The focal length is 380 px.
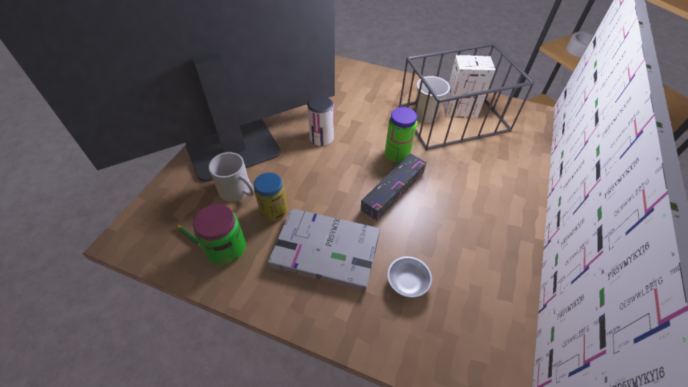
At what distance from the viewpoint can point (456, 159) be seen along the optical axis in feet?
3.300

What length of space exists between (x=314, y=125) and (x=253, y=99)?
0.530 feet

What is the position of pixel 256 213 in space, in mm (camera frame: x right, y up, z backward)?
(-204, -48, -886)

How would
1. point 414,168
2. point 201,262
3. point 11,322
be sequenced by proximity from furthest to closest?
point 11,322
point 414,168
point 201,262

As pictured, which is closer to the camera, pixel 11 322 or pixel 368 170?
pixel 368 170

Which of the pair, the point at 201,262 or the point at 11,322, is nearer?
the point at 201,262

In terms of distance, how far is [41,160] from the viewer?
226.1 cm

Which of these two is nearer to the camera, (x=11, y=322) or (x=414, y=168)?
(x=414, y=168)

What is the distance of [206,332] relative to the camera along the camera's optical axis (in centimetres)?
164.8

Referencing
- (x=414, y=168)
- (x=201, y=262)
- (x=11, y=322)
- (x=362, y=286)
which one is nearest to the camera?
(x=362, y=286)

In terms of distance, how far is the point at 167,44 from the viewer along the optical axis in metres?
0.745

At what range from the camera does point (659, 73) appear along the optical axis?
0.615m

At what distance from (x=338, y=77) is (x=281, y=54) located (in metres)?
0.369

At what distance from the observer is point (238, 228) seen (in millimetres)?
764

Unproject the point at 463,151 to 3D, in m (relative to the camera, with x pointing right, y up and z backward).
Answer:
(0.323, 0.113, -1.024)

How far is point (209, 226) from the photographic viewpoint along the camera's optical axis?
28.77 inches

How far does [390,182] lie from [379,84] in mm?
445

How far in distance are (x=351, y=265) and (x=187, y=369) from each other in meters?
1.166

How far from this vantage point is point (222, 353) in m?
1.596

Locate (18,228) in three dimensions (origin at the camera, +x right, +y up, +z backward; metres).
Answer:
(-1.686, -0.181, -1.965)

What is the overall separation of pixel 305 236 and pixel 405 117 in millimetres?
364

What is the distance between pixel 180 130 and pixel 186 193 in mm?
151

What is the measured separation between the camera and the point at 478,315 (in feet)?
2.439
